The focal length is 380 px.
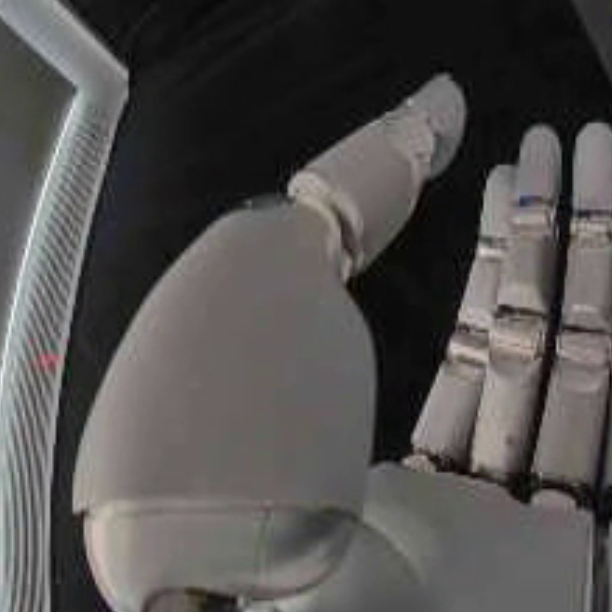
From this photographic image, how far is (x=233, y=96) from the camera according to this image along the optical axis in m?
1.056

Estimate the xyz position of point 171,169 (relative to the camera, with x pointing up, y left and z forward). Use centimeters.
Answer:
(33.7, 43.9, 116.2)

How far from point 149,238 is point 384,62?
31.92 inches

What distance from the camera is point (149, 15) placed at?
1.489 metres

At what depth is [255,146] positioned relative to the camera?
93.9 cm

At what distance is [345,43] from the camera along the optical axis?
841mm

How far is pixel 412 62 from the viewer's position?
0.713 metres

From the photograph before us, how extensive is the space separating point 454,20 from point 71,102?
156.0cm

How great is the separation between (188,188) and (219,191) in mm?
148

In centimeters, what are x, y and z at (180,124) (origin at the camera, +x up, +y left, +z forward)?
(47.4, 44.0, 120.4)

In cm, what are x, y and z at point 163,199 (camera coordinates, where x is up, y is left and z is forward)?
(25.4, 45.6, 115.1)

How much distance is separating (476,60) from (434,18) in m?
0.155

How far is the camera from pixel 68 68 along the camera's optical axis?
140.3 cm

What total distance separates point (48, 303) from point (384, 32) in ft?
4.595

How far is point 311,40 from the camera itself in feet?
3.001

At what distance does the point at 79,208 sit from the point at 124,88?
0.530 meters

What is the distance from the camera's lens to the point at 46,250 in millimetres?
1339

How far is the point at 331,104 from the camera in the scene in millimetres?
817
